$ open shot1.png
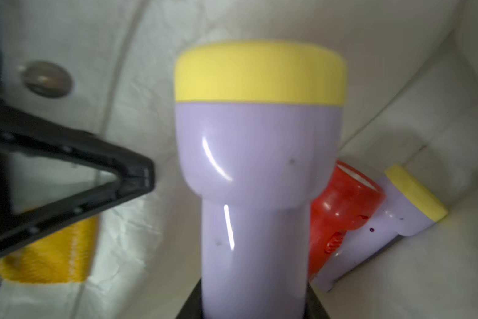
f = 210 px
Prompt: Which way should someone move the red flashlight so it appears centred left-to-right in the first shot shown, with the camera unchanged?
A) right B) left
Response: B

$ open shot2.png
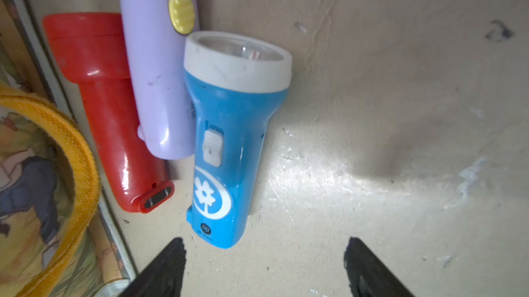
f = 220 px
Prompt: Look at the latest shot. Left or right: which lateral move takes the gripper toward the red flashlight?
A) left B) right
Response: A

